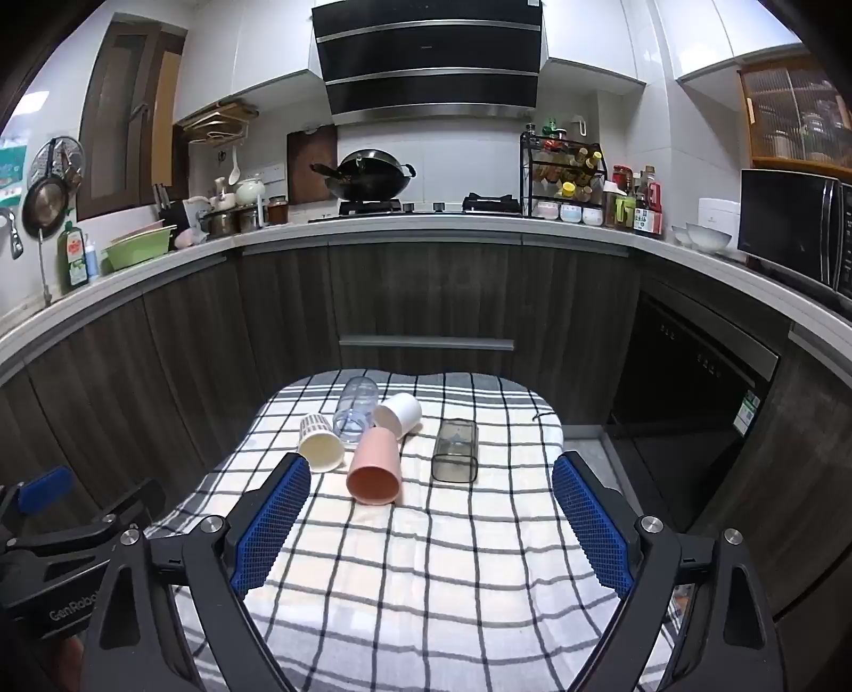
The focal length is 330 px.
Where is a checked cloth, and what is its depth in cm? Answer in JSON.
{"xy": [451, 587], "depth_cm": 31.1}
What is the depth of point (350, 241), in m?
0.94
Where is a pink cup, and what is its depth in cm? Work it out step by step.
Pixel: (374, 479)
Endpoints: (350, 466), (400, 466)
Apparent size = 400 - 350 = 50 px
True size: about 6.6 cm
Depth = focal length * true size / apparent size = 330 * 6.6 / 50 = 43.6 cm
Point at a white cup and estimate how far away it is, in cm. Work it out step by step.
Pixel: (400, 412)
Endpoints: (385, 401), (412, 428)
Apparent size = sqrt((412 - 385)^2 + (428 - 401)^2) = 38 px
True size: about 6.5 cm
Depth = focal length * true size / apparent size = 330 * 6.5 / 38 = 56.4 cm
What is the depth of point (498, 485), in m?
0.46
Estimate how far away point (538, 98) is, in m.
1.03
